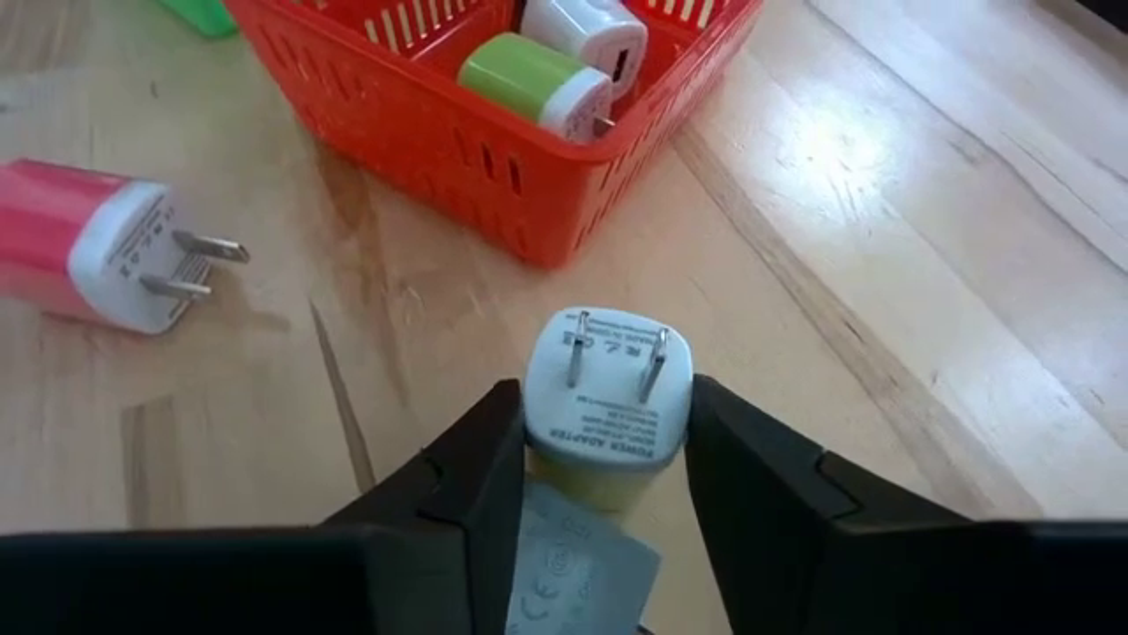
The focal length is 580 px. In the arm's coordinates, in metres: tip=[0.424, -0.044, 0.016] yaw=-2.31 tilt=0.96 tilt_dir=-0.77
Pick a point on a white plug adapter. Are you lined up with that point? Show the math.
White plug adapter: pixel (607, 388)
Where the gripper would land if lowered straight down: (619, 414)
Gap right in the image ≈ -0.003 m
Gap up in the image ≈ 0.001 m
Image right, in the arm's axes = (cos(yaw), sin(yaw)) = (cos(-2.31), sin(-2.31)) = (-0.674, -0.739)
Image up, in the arm's axes = (-sin(yaw), cos(yaw)) = (0.739, -0.674)
Move = gap right × image right + gap up × image up = -0.003 × (-0.674, -0.739) + 0.001 × (0.739, -0.674) = (0.003, 0.002) m
Target = tip + move = (0.424, -0.044) + (0.003, 0.002) = (0.427, -0.042) m
Distance to move = √(0.003² + 0.002²) = 0.004 m
Lined up (within 0.02 m)? 0.004 < 0.02, so yes
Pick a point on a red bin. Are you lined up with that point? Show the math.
Red bin: pixel (476, 106)
Where the gripper would land if lowered straight down: (619, 414)
Gap right in the image ≈ -0.029 m
Gap up in the image ≈ 0.051 m
Image right, in the arm's axes = (cos(yaw), sin(yaw)) = (cos(-2.31), sin(-2.31)) = (-0.674, -0.739)
Image up, in the arm's axes = (-sin(yaw), cos(yaw)) = (0.739, -0.674)
Move = gap right × image right + gap up × image up = -0.029 × (-0.674, -0.739) + 0.051 × (0.739, -0.674) = (0.057, -0.013) m
Target = tip + move = (0.424, -0.044) + (0.057, -0.013) = (0.481, -0.057) m
Distance to move = √(0.057² + (-0.013)²) = 0.058 m
Lined up (within 0.02 m)? 0.058 ≥ 0.02, so no
